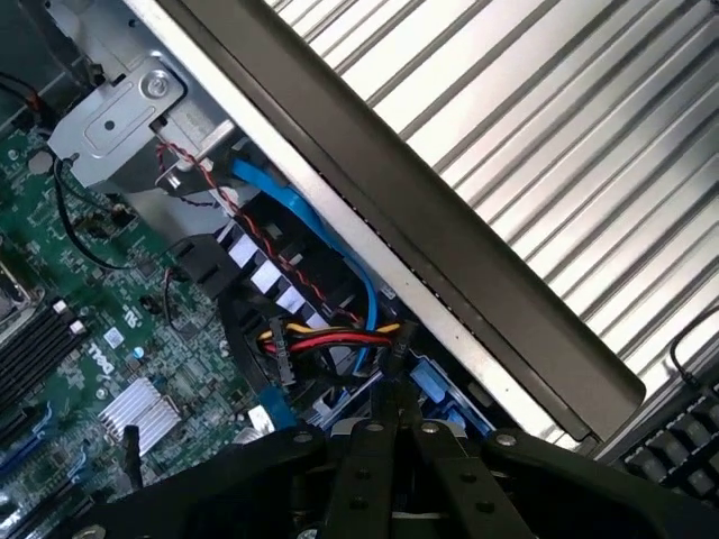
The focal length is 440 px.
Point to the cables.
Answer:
(328, 330)

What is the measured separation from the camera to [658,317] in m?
0.339

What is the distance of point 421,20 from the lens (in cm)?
36.9

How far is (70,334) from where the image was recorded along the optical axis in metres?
0.324

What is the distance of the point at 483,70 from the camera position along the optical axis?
36.4 centimetres

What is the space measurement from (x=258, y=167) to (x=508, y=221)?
225mm

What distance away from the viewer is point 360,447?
98 millimetres

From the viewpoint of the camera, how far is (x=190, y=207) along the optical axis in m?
0.348

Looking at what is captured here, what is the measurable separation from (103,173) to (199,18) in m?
0.119

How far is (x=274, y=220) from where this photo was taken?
25.0 centimetres

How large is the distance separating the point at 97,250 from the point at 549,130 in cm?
37.3

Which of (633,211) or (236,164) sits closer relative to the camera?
(236,164)

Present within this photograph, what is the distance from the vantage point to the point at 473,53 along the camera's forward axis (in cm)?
36.5

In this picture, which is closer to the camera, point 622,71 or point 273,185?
point 273,185

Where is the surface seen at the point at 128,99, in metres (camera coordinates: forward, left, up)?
(0.263, 0.139, 0.105)

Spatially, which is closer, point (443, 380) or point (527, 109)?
point (443, 380)

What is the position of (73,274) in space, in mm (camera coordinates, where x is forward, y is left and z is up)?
(340, 222, 0)

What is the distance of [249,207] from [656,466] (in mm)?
311
